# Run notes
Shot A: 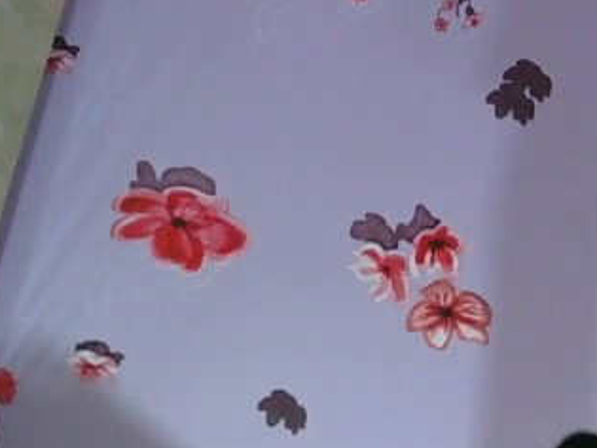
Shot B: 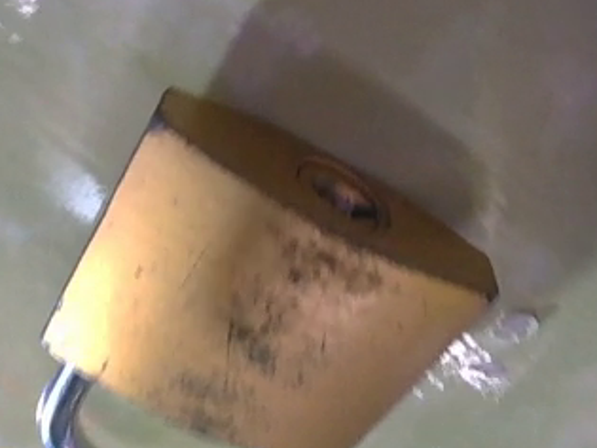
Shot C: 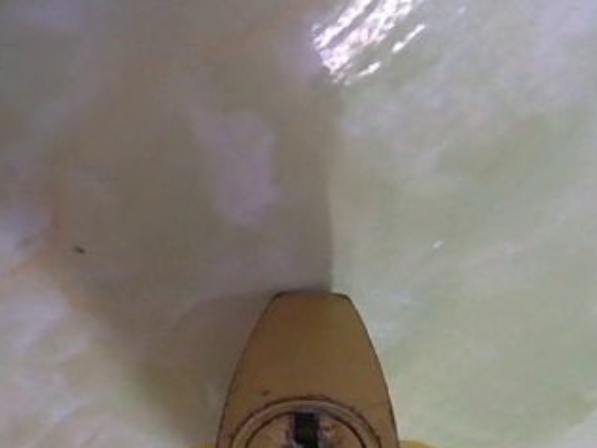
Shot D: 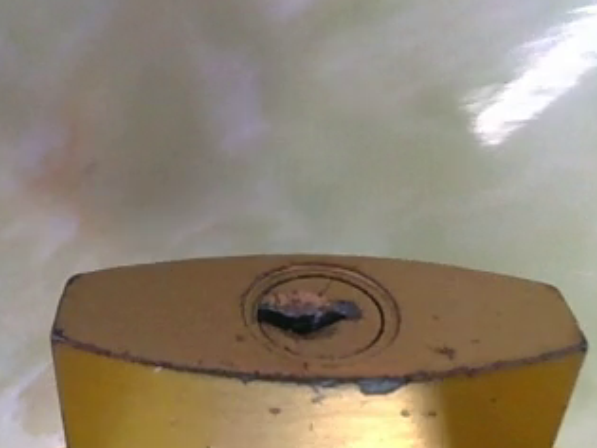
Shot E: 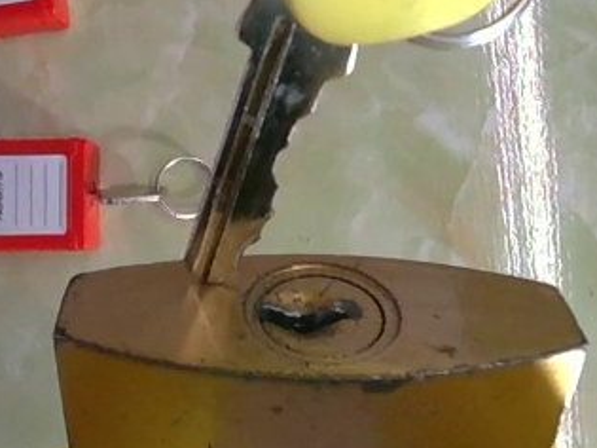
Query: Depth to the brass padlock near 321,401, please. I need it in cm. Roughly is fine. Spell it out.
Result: six centimetres
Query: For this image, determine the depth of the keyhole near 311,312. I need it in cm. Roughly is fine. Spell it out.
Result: seven centimetres
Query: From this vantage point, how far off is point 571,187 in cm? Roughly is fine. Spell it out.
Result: twenty-eight centimetres
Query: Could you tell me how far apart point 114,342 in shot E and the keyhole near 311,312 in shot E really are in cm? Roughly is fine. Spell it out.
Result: two centimetres
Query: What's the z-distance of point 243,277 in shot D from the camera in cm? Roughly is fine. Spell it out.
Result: seven centimetres
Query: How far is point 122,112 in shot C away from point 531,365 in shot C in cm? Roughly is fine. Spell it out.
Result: seven centimetres
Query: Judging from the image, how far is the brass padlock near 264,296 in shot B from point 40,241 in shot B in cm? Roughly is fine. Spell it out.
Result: four centimetres
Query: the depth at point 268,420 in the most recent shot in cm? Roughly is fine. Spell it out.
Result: seven centimetres
